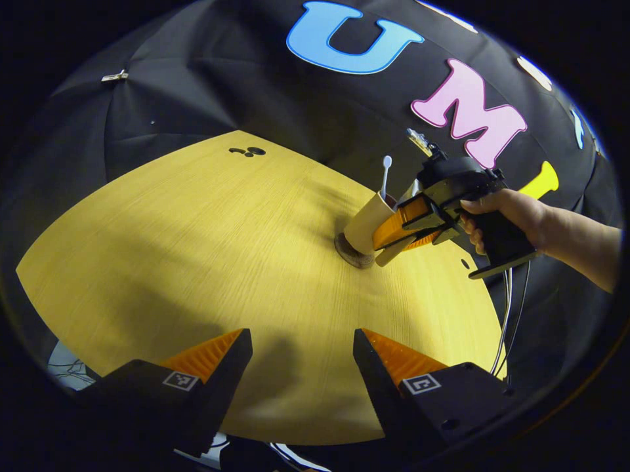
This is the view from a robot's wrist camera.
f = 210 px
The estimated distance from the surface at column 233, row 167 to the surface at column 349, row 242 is 31.2 centimetres.
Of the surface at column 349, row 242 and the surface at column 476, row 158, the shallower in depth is the surface at column 349, row 242.
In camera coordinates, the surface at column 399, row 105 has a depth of 44.2 centimetres.
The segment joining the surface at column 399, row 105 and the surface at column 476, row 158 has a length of 30.7 centimetres.
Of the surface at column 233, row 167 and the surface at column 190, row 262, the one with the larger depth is the surface at column 233, row 167.
